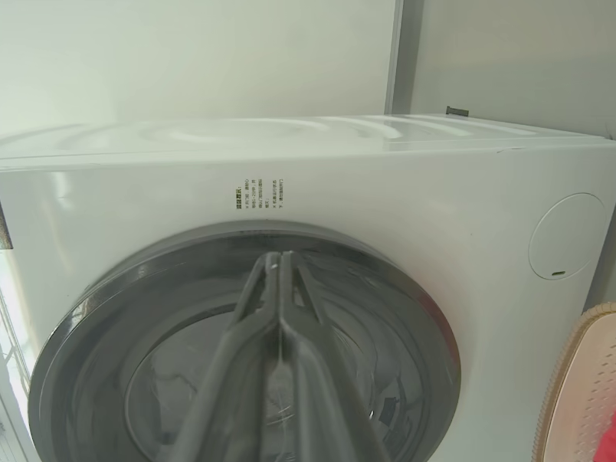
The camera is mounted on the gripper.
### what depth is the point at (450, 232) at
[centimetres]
Approximately 43.5 cm.

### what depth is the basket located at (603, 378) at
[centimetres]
Approximately 40.5 cm.

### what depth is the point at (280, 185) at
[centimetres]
Approximately 38.4 cm.

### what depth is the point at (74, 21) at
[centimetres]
Approximately 81.1 cm.

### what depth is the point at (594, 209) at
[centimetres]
Approximately 45.9 cm.

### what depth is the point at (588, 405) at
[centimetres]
Approximately 41.9 cm.

